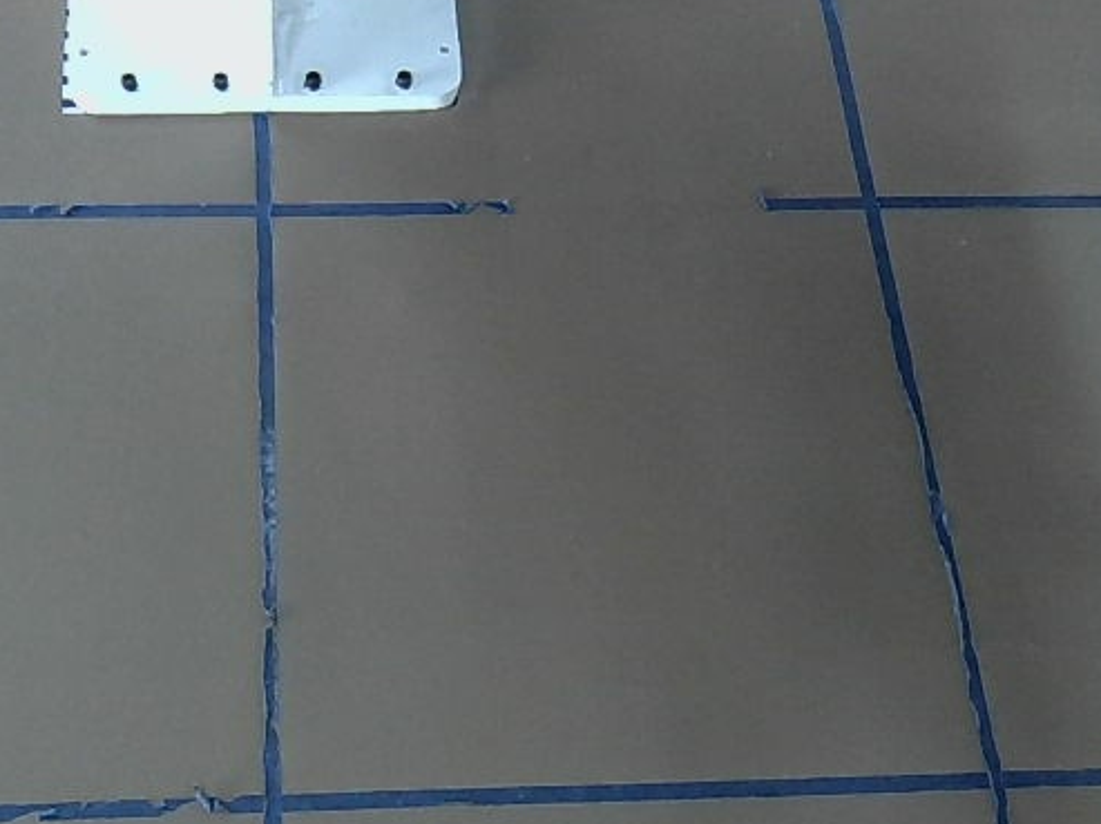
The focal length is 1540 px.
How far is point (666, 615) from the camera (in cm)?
88.8
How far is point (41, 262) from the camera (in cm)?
97.4
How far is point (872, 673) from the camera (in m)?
0.881
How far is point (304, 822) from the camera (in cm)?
82.4
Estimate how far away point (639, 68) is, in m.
1.061
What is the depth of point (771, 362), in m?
0.968
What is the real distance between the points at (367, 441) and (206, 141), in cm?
24.8
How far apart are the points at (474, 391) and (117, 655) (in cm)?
27.3
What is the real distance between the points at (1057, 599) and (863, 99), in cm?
38.3
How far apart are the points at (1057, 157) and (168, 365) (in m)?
0.621
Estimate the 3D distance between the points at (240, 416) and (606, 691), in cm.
27.3
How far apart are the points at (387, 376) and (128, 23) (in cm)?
31.5
